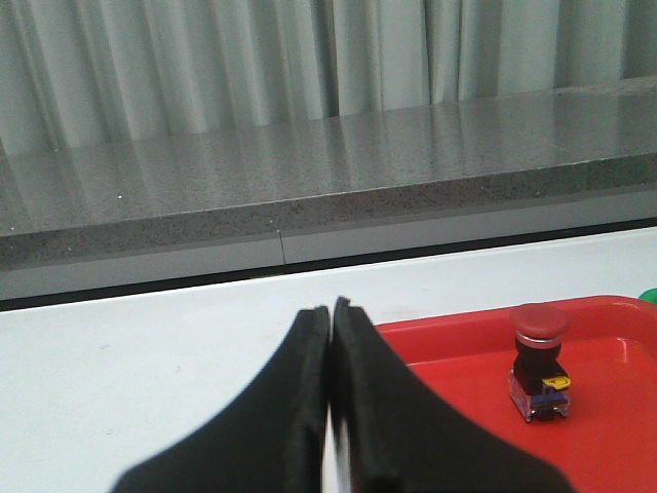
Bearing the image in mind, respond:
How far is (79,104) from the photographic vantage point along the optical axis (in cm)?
115.4

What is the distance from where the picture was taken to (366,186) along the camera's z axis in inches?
24.73

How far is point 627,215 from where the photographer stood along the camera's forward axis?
632mm

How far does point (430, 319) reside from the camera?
44.3 centimetres

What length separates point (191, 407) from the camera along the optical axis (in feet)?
1.395

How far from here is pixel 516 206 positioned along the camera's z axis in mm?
625

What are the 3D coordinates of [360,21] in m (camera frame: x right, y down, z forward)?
(0.072, -0.460, 1.149)

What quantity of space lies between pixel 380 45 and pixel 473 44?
0.705ft

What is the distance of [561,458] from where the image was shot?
1.073ft

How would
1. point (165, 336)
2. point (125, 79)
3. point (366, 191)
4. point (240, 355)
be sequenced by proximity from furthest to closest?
point (125, 79) > point (366, 191) > point (165, 336) > point (240, 355)

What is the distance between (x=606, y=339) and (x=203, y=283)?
0.455m

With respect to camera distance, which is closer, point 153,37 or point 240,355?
point 240,355

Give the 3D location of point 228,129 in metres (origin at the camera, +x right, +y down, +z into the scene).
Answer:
(-0.241, -0.224, 1.203)

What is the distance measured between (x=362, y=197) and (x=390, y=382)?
53.4 cm

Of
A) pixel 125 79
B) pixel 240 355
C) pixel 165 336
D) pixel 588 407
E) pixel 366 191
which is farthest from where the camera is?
pixel 125 79

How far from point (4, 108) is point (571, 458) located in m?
1.259

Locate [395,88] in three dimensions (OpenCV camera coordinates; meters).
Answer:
(0.155, -0.315, 1.180)

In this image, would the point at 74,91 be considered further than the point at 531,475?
Yes

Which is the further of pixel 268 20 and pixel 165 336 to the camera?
pixel 268 20

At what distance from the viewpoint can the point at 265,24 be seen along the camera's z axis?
1131 millimetres

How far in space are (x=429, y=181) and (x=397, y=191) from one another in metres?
0.042

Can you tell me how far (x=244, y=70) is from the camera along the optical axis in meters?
1.153

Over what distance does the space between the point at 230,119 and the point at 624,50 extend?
0.942 meters
